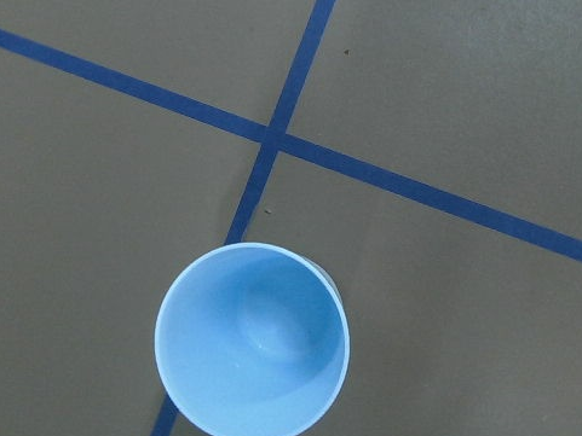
[request] I'd like the distance from the camera to the spot at (x=473, y=430). Roughly is fine.
[reply] 286 mm.
[request] Length of the straight line joining the spot at (x=203, y=150) and the spot at (x=477, y=388)? Roughly is fine.
[reply] 192 mm.
[request] Distance of the spot at (x=23, y=83) relative to the spot at (x=122, y=137)? Roughly is fine.
[reply] 69 mm.
[request] how far away is the spot at (x=501, y=41) from the camera in this shot
Roughly is fine.
[reply] 280 mm.
